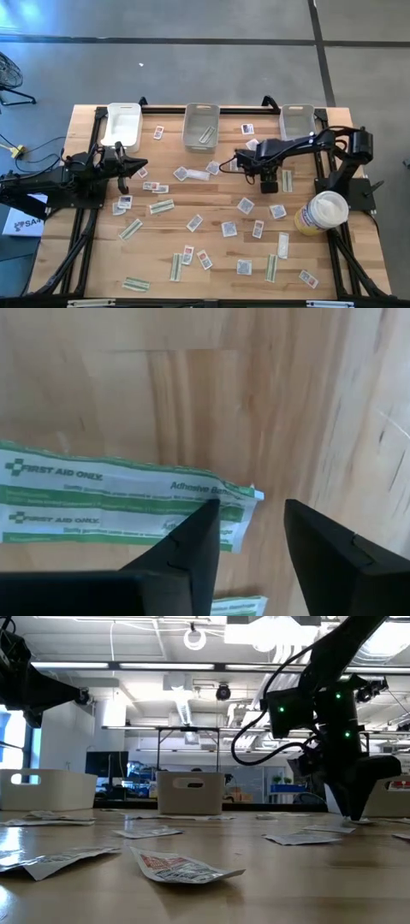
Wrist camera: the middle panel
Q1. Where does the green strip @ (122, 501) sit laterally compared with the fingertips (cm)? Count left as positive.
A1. +5.0

